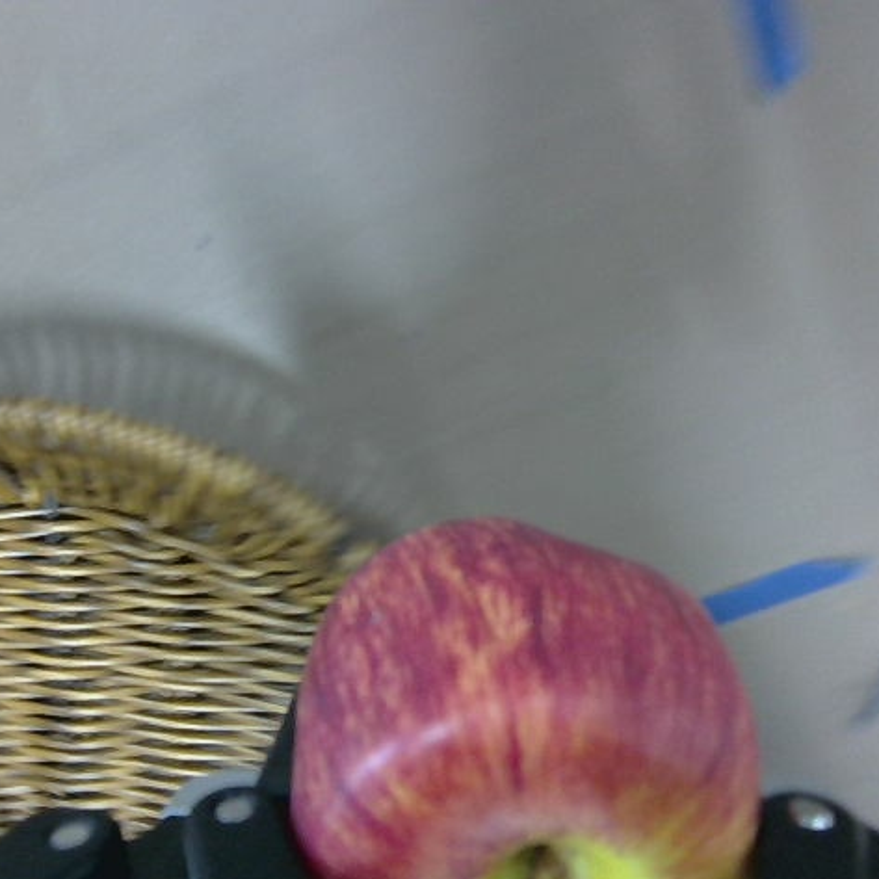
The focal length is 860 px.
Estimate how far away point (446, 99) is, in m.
0.198
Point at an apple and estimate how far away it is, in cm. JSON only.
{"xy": [524, 720], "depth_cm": 9.2}
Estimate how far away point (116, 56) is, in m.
0.197
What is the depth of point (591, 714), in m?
0.093
